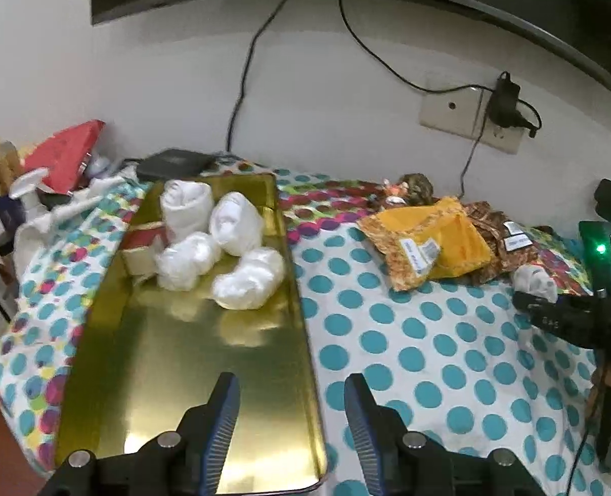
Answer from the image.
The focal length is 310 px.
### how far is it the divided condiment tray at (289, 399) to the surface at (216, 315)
I can't answer that: there isn't a divided condiment tray in the photo.

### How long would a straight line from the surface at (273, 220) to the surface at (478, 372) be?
Just about 27.1 cm.

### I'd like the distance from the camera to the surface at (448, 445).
The depth is 17.3 cm.

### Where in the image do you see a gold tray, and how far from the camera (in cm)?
(194, 352), 22.1 cm

